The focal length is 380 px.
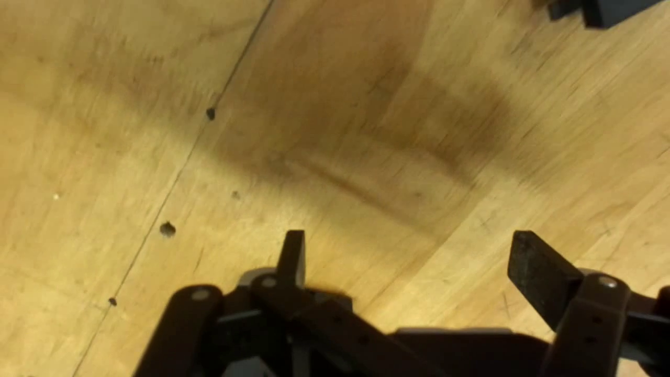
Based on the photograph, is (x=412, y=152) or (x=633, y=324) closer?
(x=633, y=324)

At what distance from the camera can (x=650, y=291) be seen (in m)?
0.245

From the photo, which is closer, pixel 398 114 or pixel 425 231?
pixel 398 114

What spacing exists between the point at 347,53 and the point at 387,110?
0.035m

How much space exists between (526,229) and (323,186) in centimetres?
12.4

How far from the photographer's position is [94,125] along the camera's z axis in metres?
0.206

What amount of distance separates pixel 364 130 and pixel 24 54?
0.174m

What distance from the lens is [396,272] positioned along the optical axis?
9.57 inches

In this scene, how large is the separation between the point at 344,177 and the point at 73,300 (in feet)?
0.651

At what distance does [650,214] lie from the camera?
22.4 cm

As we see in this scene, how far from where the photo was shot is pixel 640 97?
0.196m

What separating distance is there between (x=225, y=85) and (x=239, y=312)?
127 mm

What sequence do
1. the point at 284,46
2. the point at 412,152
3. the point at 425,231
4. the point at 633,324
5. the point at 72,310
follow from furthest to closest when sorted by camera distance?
the point at 72,310 > the point at 425,231 > the point at 412,152 > the point at 284,46 > the point at 633,324

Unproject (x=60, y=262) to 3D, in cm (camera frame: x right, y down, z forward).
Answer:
(-17.3, 4.5, 24.2)

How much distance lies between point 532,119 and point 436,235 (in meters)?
0.083

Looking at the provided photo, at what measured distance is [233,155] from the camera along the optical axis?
21.2cm

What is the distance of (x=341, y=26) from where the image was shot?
0.185 meters

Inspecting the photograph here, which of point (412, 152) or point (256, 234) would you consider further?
point (256, 234)

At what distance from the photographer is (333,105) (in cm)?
20.0

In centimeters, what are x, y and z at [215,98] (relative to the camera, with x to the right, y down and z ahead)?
(-6.3, -4.8, 19.9)

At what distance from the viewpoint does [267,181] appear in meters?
0.218

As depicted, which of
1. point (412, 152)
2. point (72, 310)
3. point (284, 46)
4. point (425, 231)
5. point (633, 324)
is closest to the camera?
point (633, 324)

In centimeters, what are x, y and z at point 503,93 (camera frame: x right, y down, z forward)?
(8.5, -5.0, 19.6)
